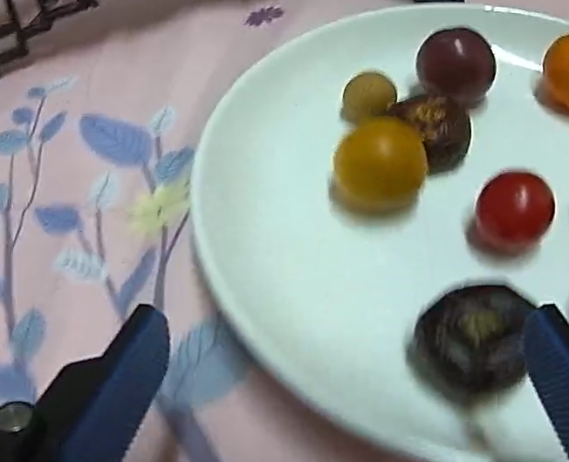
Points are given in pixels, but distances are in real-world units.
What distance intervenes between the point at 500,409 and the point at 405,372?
3.3 cm

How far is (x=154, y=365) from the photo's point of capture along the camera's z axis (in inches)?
4.56

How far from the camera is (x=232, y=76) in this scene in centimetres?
29.5

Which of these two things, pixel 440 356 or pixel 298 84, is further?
pixel 298 84

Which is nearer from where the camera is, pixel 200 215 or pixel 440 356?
pixel 440 356

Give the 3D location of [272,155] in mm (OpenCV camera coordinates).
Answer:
(-5, -32, 230)

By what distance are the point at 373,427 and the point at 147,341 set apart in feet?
0.20

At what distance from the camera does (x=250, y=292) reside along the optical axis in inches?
6.75

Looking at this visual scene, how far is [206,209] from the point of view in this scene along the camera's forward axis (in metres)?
0.19

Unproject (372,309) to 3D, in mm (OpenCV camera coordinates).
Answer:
(31, 29, 190)

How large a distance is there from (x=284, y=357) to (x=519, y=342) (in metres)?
0.07

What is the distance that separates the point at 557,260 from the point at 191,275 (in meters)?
0.14

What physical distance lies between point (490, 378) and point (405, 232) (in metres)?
0.08

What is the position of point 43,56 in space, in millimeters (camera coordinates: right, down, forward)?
(-164, -111, 319)

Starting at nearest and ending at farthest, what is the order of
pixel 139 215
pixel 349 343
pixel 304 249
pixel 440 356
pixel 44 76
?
pixel 440 356
pixel 349 343
pixel 304 249
pixel 139 215
pixel 44 76

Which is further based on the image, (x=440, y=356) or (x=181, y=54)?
(x=181, y=54)

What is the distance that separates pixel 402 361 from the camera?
17.2cm

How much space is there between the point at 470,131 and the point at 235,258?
4.77 inches

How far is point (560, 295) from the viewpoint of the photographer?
0.602 ft

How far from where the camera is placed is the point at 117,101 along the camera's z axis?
0.28m

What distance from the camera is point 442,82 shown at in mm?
241

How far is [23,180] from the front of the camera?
0.822ft

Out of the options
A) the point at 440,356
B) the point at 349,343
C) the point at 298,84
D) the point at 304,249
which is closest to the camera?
the point at 440,356
